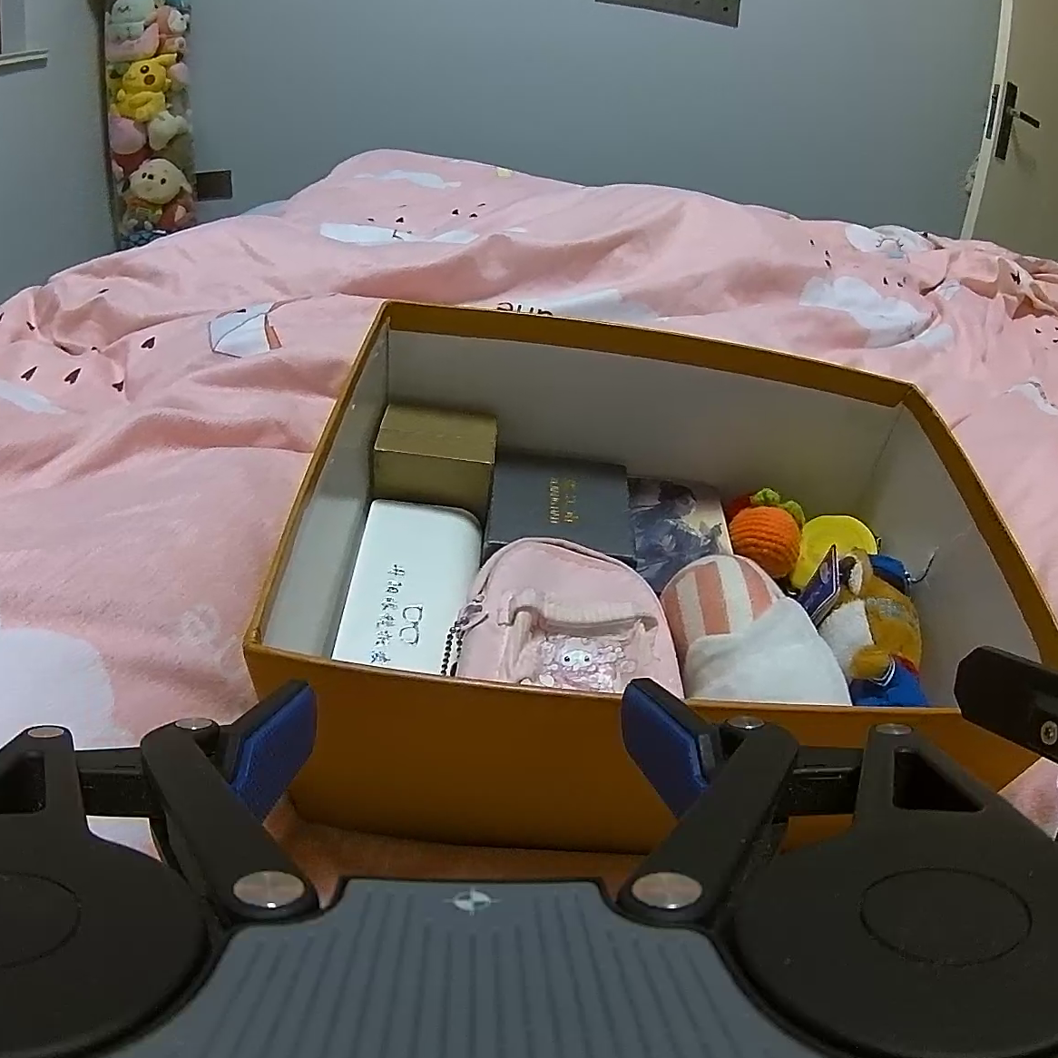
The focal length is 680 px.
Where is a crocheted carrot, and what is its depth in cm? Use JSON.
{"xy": [764, 533], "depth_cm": 33.7}
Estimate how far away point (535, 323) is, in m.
0.32
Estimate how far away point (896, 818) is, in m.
0.07
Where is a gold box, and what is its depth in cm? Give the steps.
Pixel: (435, 456)
Endpoints: (426, 503), (440, 410)
Apparent size = sqrt((440 - 426)^2 + (503 - 410)^2) = 94 px
Physical size ≈ 4.8 cm
Distance from the camera = focal length * physical size / apparent size = 680 * 4.8 / 94 = 34.7 cm
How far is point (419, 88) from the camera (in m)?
1.55
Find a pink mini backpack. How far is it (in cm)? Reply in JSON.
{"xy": [563, 629], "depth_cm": 25.2}
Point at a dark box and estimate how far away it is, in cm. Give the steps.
Pixel: (558, 506)
Endpoints: (488, 504), (629, 513)
Apparent size = sqrt((629 - 488)^2 + (513 - 504)^2) = 141 px
Physical size ≈ 7.3 cm
Distance from the camera = focal length * physical size / apparent size = 680 * 7.3 / 141 = 35.2 cm
